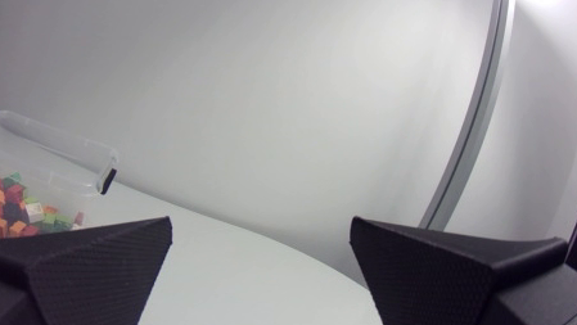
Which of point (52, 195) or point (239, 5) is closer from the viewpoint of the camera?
point (52, 195)

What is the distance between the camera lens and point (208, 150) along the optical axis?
766 millimetres

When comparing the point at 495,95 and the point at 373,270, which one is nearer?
the point at 373,270

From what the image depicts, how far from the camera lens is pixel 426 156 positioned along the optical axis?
889 mm

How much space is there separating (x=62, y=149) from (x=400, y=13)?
0.94m

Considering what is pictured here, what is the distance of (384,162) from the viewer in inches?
34.10

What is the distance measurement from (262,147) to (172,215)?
0.30m

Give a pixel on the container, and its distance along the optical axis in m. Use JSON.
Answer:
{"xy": [34, 171], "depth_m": 0.277}

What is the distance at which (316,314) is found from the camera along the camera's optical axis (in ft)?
1.82

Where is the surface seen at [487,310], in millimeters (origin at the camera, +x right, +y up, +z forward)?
(39, -29, 41)

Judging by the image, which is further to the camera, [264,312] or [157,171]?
[157,171]

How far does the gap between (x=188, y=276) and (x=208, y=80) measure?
0.48 metres

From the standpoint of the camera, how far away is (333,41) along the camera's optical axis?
749 mm

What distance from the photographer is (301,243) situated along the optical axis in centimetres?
88.7

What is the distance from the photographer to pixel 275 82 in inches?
29.56

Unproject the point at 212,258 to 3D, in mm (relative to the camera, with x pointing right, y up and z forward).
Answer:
(-163, -213, 604)

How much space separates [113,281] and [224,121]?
718 mm

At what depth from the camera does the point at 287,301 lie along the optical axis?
1.851ft
